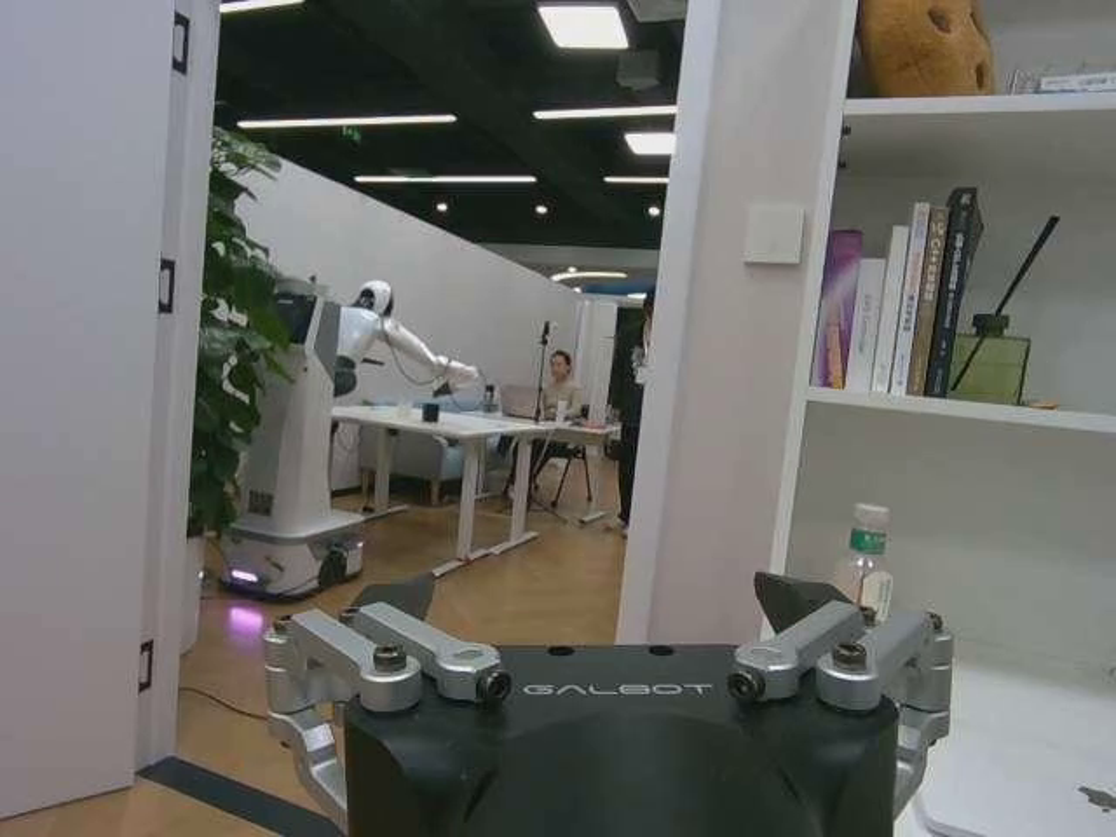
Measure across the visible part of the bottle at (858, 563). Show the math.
Real span ≈ 5.3 cm
Opposite edges: (839, 563), (884, 563)
Apparent span = 884 - 839 = 45 px
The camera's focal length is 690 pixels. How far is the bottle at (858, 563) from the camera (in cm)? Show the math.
Distance from the camera = focal length * real span / apparent span = 690 * 5.3 / 45 = 81.3 cm
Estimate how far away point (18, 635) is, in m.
1.407
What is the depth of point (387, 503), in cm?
459.8
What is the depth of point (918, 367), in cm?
84.9
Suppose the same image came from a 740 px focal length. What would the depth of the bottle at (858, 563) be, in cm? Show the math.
Distance from the camera = focal length * real span / apparent span = 740 * 5.3 / 45 = 87.2 cm
